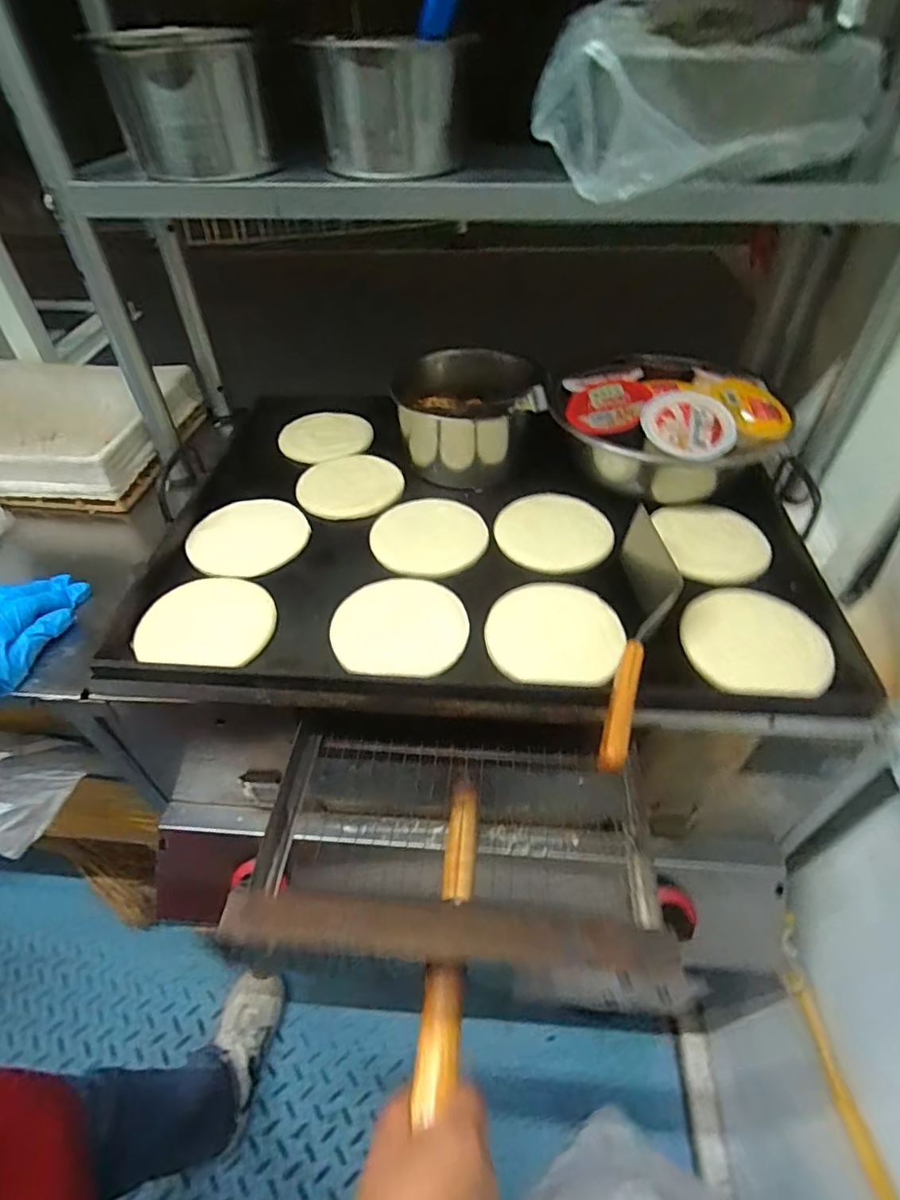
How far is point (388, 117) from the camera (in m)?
0.492
